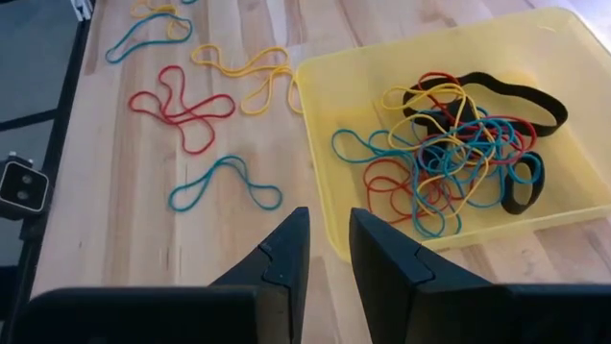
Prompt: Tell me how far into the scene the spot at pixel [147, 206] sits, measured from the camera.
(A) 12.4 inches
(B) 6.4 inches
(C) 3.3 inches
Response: (A) 12.4 inches

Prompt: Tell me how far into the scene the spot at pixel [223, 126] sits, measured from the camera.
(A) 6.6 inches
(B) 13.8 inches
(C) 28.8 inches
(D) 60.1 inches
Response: (B) 13.8 inches

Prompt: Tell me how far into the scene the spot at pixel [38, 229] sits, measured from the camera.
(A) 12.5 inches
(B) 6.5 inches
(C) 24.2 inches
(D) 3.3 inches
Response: (A) 12.5 inches

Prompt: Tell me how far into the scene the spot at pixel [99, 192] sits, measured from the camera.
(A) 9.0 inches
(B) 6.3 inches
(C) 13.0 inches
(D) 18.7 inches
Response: (C) 13.0 inches

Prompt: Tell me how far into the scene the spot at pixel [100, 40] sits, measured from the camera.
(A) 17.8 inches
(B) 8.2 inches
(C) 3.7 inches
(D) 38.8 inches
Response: (A) 17.8 inches

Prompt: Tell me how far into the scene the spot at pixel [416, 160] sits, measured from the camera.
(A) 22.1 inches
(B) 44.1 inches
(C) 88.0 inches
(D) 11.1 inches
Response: (D) 11.1 inches

